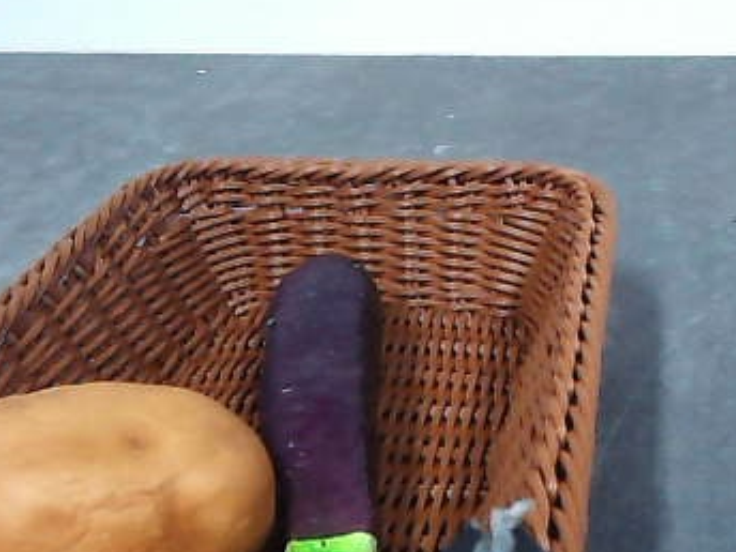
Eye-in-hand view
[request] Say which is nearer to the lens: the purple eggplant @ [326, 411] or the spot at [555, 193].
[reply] The purple eggplant @ [326, 411] sits closer.
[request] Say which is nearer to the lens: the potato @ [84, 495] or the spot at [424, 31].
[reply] The potato @ [84, 495] sits closer.
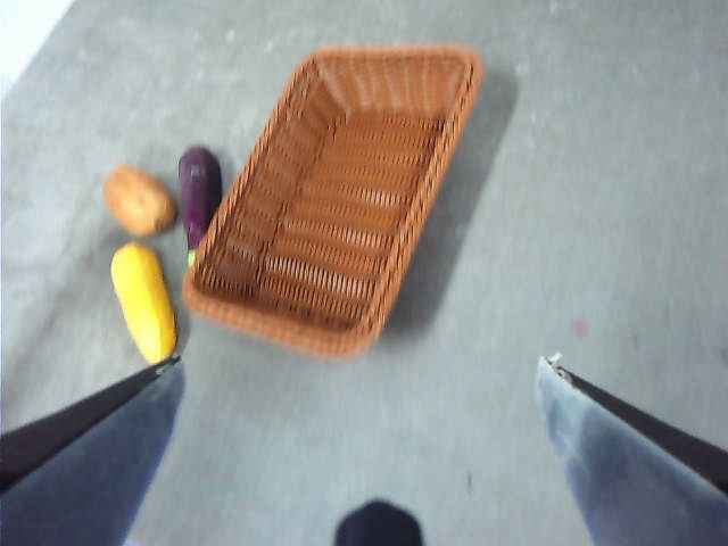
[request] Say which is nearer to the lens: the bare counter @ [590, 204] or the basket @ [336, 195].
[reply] The bare counter sits closer.
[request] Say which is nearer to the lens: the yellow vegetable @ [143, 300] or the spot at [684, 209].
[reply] The spot at [684, 209] sits closer.
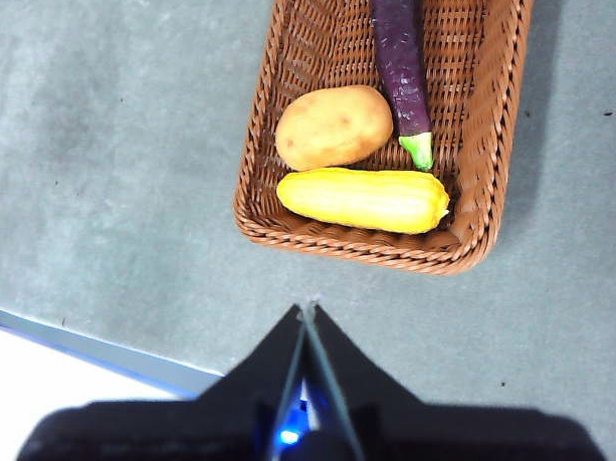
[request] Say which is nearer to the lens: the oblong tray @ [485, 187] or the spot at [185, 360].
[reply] The oblong tray @ [485, 187] sits closer.
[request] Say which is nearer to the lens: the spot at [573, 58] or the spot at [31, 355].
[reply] The spot at [573, 58] sits closer.
